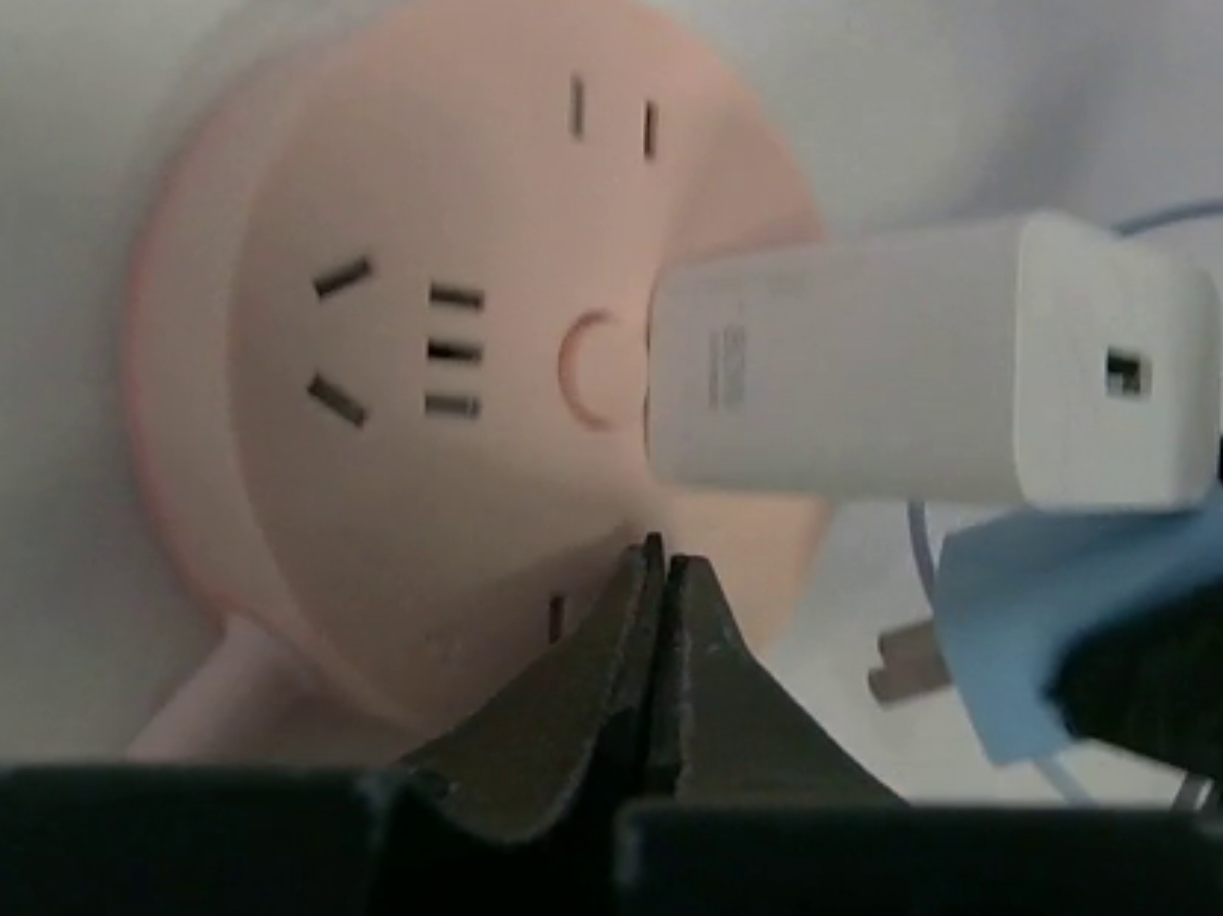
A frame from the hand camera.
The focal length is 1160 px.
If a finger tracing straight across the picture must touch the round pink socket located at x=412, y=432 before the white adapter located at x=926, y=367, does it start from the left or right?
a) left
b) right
a

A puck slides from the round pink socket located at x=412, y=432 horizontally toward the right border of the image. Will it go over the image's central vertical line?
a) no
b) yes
b

